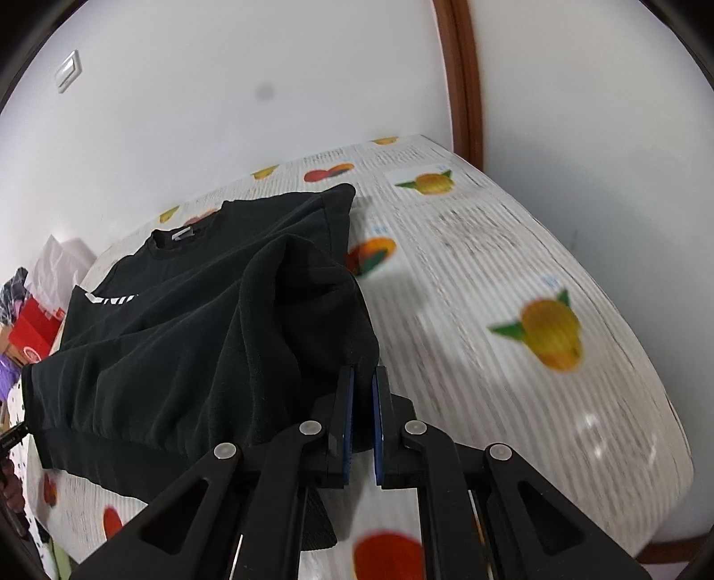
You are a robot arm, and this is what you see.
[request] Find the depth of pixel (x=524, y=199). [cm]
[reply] approx. 42.0 centimeters
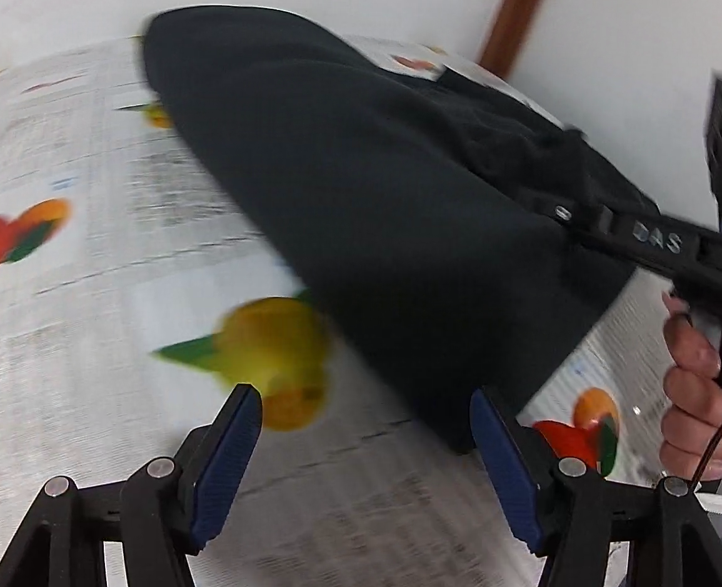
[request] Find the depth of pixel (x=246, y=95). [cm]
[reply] approx. 17.7 centimeters
